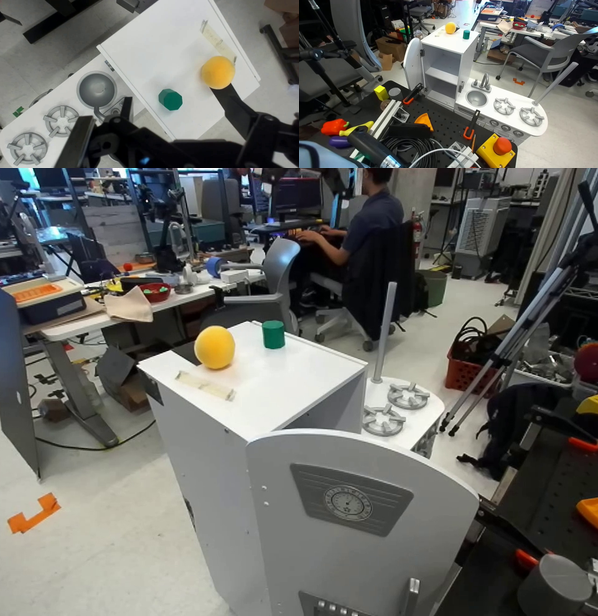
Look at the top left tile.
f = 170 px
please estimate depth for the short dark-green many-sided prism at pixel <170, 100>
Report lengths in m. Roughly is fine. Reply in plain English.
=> About 0.33 m.
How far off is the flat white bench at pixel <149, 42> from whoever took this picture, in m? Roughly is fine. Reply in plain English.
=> About 0.35 m.
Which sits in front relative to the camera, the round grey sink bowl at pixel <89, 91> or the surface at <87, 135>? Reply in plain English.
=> It looks like the surface at <87, 135> is nearer.
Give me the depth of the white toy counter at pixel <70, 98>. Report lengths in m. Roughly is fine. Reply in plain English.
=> Roughly 0.69 m from the viewpoint.
